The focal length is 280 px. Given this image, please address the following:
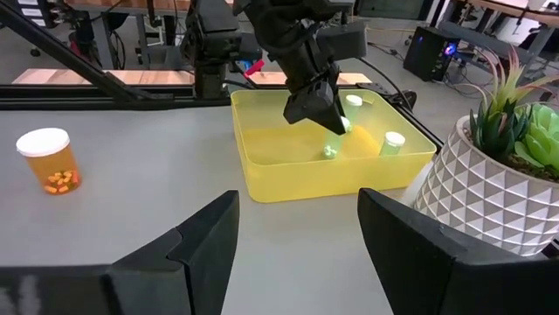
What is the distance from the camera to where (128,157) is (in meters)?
0.392

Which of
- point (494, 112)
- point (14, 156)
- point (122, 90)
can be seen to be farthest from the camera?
point (122, 90)

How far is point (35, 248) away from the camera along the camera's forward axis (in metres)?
0.271

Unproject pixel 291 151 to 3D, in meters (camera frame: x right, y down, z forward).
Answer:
(0.021, -0.005, 0.442)

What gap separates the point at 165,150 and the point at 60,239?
0.552ft

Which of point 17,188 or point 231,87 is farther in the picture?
point 231,87

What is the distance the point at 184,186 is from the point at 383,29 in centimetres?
481.8

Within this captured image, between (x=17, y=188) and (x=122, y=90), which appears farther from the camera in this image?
(x=122, y=90)

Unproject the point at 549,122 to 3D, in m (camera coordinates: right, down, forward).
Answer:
(0.240, -0.028, 0.249)

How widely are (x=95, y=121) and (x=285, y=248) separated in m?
0.364

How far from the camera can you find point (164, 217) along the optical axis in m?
0.317

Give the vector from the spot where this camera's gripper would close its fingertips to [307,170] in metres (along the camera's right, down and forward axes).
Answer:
(0.024, -0.002, 0.216)

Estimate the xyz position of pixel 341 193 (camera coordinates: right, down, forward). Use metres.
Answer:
(0.084, 0.051, 0.375)

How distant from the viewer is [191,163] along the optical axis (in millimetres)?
396

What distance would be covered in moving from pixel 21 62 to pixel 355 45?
10.170ft

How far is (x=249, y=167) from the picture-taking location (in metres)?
0.316

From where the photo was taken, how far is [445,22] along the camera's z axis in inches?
125.81

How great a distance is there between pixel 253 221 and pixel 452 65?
3695 mm

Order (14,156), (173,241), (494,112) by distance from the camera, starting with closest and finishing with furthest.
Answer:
1. (173,241)
2. (494,112)
3. (14,156)

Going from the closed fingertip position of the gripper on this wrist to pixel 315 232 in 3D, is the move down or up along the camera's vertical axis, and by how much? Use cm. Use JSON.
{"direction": "down", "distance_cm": 6.9}

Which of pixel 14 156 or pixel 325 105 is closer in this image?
pixel 325 105

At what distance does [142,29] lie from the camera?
236.5cm

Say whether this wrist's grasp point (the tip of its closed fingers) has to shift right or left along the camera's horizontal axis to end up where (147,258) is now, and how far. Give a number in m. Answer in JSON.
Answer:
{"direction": "left", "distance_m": 0.038}

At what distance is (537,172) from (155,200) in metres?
0.379

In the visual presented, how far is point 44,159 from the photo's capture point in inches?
11.61

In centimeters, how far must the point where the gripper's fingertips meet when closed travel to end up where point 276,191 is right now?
23.2

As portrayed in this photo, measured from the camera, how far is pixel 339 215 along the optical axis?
13.72 inches
